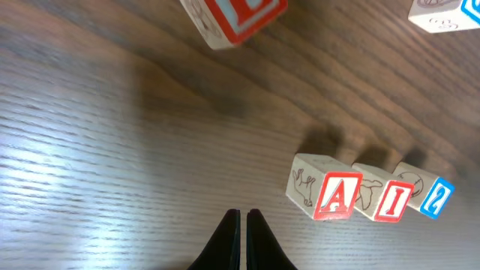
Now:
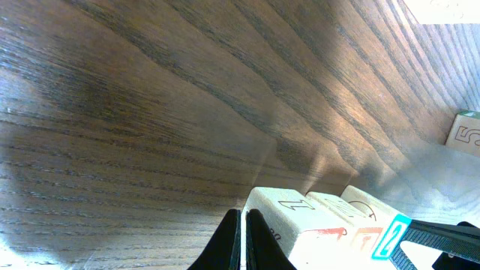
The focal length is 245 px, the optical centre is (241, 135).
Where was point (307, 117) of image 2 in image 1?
[346, 109]
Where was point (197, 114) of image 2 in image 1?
[280, 111]
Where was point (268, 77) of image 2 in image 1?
[319, 86]
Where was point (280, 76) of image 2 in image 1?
[326, 85]
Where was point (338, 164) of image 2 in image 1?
[375, 142]
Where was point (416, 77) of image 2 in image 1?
[437, 72]
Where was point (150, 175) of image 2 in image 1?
[257, 146]
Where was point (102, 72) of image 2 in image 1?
[237, 93]
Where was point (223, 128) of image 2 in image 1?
[294, 119]
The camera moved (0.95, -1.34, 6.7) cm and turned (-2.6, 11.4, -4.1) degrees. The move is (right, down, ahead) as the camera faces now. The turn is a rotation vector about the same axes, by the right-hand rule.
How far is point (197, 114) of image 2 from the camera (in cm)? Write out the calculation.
In image 1: (280, 111)
Lens distortion: small
With the camera's turn undone = (280, 111) rotated by (2.6, -11.4, 4.1) degrees = (233, 101)
Parallax in x = 233 - 197 = 36 px
Pixels from centre = 233 - 241 = -8 px
Depth = (focal length × move right - pixels from centre × move ahead) / parallax = (245 × 0.95 - (-8) × 6.7) / 36 = (232.75 - (-53.6)) / 36 = 286.35 / 36 = 8.0 cm
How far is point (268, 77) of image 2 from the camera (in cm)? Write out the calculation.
In image 1: (319, 86)
Lens distortion: small
With the camera's turn undone = (319, 86) rotated by (2.6, -11.4, 4.1) degrees = (272, 81)
Parallax in x = 272 - 268 = 4 px, too small to triangulate
Depth ≈ 9.1 cm
